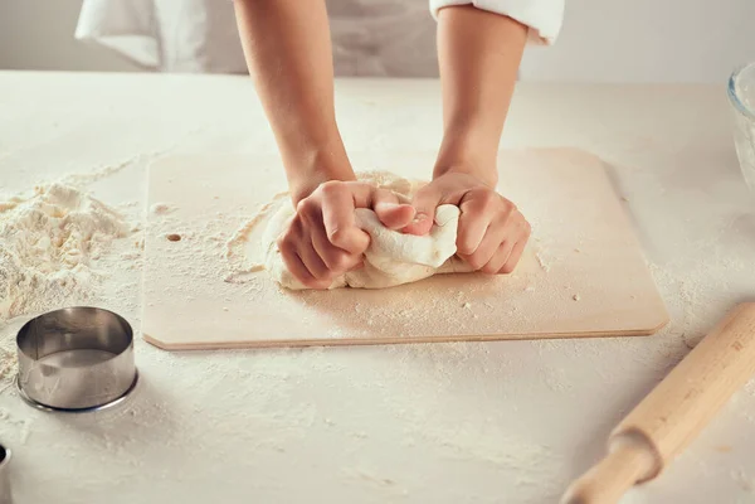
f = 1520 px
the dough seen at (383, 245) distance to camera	124 cm
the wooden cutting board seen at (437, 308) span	42 cm
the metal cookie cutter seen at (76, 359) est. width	9 cm
